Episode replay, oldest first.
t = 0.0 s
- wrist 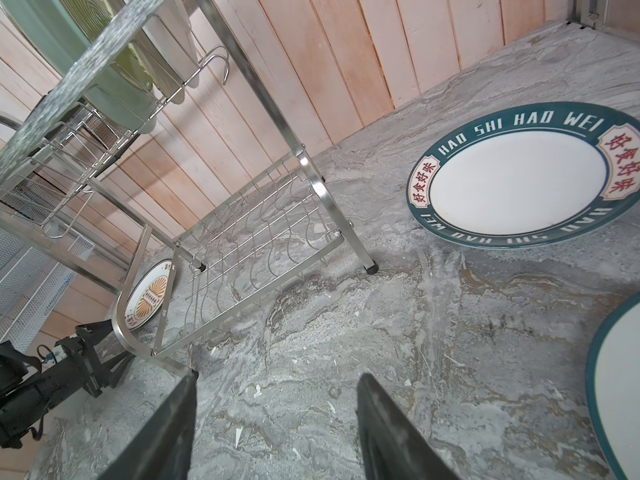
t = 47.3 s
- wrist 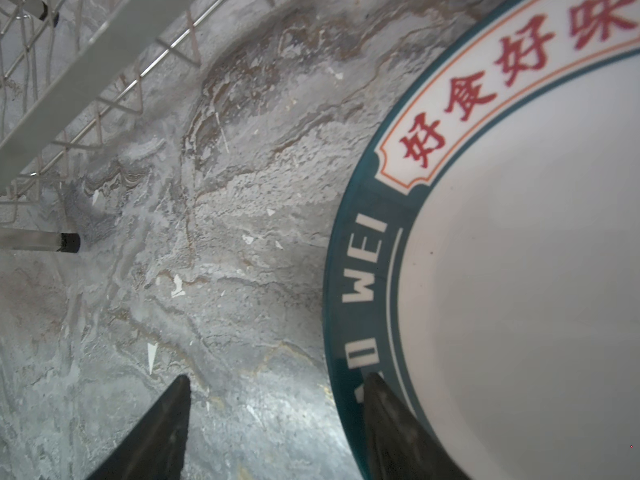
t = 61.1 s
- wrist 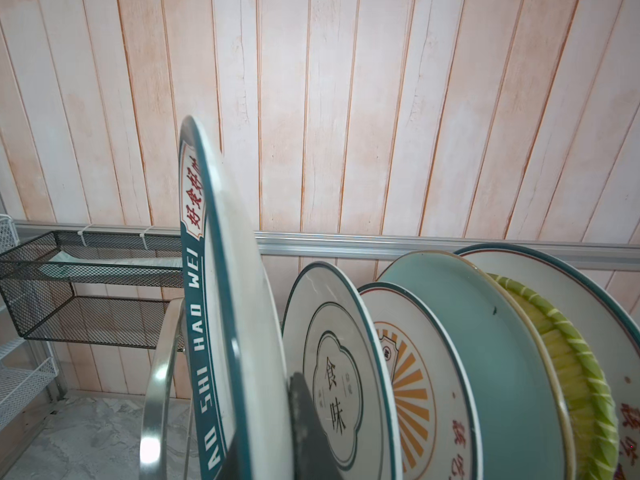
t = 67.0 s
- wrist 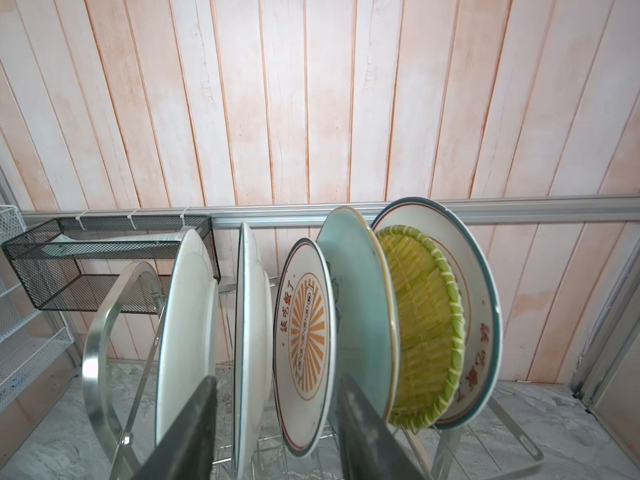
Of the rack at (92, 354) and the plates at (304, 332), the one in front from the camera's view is the rack.
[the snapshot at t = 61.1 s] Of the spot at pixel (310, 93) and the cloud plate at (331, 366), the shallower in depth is the cloud plate at (331, 366).
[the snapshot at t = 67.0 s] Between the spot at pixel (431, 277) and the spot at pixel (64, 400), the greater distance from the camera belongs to the spot at pixel (64, 400).
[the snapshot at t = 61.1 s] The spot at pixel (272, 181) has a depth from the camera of forty-six centimetres.
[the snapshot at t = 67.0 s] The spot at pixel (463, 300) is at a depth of twenty-three centimetres.
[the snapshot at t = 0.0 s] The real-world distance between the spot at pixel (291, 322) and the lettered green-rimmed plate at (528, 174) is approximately thirty-two centimetres.
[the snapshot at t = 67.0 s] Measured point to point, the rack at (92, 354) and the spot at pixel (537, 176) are sixty-five centimetres apart.
